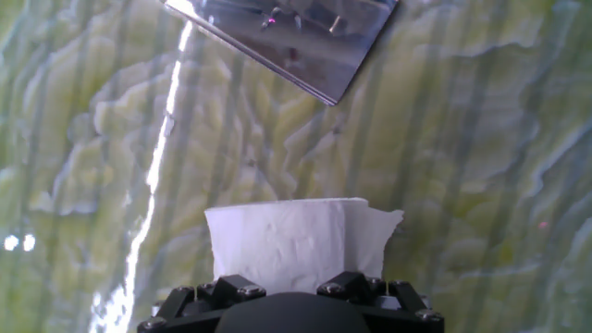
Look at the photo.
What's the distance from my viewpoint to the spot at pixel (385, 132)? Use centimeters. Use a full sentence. The spot at pixel (385, 132) is at a depth of 35.6 centimeters.
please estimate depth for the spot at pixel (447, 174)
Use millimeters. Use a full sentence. Measured from the camera, the spot at pixel (447, 174) is 357 millimeters away.
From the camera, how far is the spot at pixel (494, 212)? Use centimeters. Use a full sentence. Seen from the camera, the spot at pixel (494, 212) lies at a depth of 35.8 centimeters.
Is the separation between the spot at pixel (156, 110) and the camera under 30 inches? Yep.
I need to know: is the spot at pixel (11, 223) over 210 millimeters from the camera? Yep.
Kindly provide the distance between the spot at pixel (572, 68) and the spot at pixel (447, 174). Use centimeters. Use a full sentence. A string stretched from the spot at pixel (572, 68) to the spot at pixel (447, 174) would measure 13.0 centimeters.
